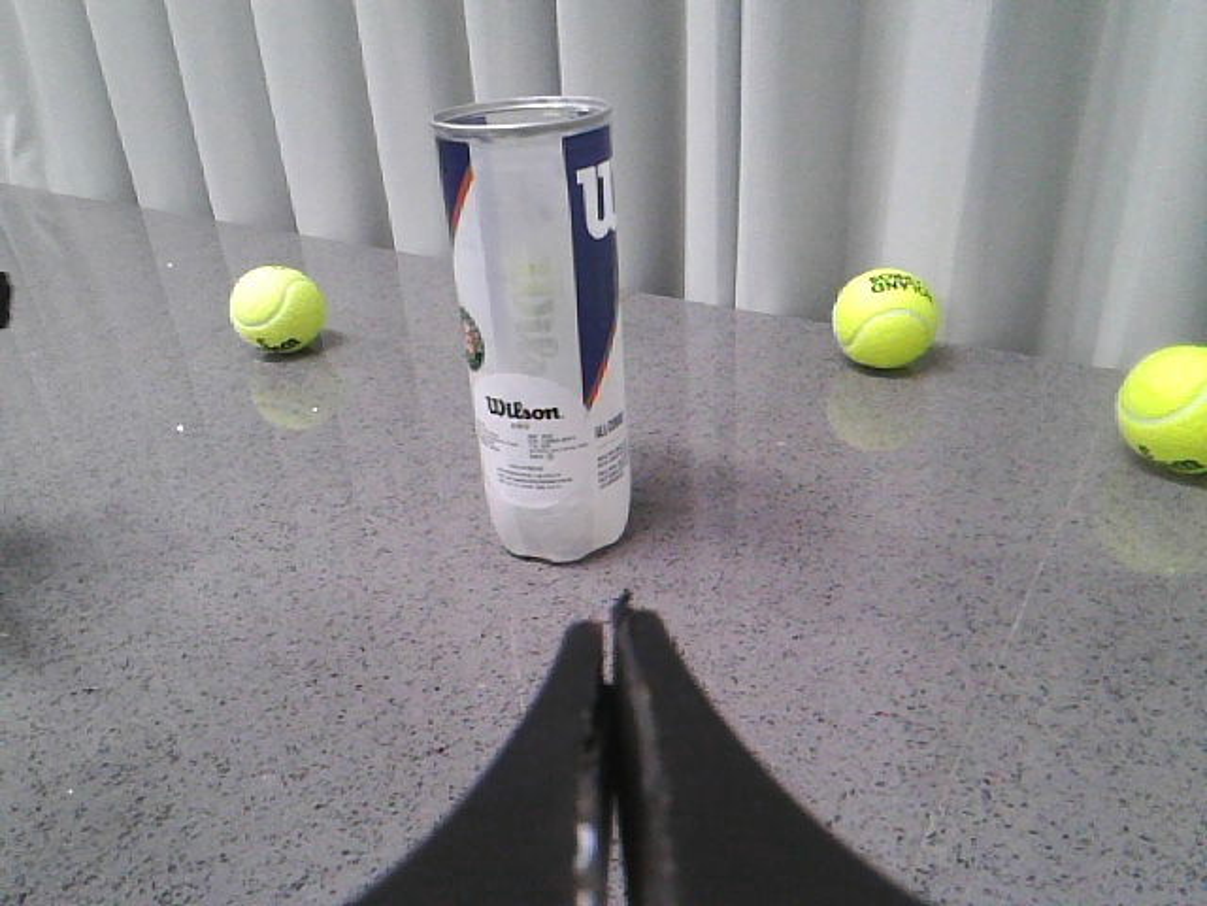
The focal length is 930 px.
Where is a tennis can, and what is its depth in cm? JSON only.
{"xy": [525, 161], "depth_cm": 35.8}
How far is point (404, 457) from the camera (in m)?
0.562
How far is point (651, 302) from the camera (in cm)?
78.6
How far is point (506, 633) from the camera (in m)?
0.410
